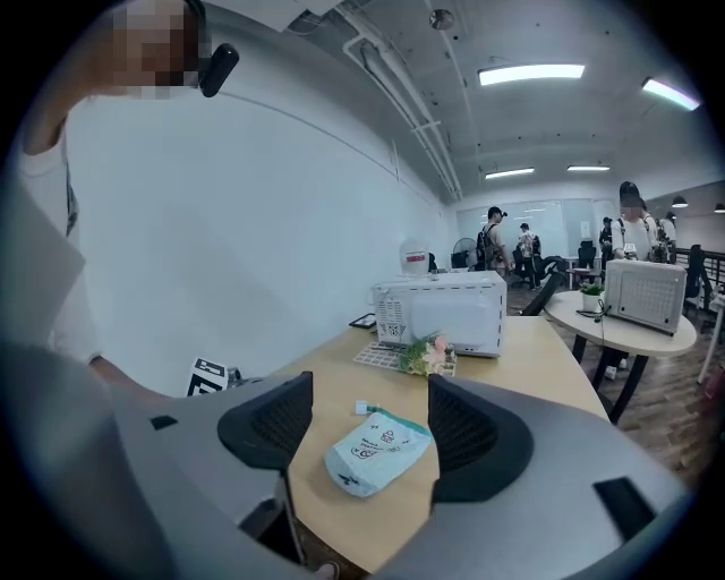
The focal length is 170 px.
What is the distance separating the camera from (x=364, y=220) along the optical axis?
1.36m

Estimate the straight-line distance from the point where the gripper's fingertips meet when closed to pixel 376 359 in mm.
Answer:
548

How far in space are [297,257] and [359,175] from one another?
1.00 metres

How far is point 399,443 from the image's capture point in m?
0.27

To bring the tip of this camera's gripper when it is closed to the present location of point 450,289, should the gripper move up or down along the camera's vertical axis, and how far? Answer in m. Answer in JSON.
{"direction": "up", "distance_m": 0.058}

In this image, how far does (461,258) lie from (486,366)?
4.66 m

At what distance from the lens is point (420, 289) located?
1.807 feet

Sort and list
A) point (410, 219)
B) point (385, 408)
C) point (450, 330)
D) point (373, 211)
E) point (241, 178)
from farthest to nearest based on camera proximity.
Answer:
point (410, 219), point (373, 211), point (241, 178), point (450, 330), point (385, 408)

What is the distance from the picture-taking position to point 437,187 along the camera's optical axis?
13.091 ft

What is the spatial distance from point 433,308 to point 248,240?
804 millimetres

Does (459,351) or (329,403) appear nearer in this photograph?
(329,403)

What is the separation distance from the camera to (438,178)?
3.96 m

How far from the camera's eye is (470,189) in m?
4.23

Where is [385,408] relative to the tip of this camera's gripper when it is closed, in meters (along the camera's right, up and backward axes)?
(0.059, -0.244, -0.274)

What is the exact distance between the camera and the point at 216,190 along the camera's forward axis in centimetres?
53.0

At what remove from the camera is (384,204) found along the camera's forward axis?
5.415 feet

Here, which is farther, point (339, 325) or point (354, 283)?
point (354, 283)

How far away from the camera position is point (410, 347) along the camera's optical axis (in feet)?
1.65

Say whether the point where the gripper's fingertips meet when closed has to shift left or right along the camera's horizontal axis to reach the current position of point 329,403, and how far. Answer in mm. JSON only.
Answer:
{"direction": "left", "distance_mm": 93}

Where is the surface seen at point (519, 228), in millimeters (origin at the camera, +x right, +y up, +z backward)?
(4272, 1738, -3626)

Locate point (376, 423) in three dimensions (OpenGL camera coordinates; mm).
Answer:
(26, -293, -323)

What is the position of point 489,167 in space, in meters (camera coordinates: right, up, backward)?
(3.418, 3.395, -3.448)

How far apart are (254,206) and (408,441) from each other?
1.01 m

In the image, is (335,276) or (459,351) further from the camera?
(335,276)

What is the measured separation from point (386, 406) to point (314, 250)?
0.86 meters

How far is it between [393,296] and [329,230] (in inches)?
27.34

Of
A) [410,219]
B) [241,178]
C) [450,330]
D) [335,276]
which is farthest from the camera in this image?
[410,219]
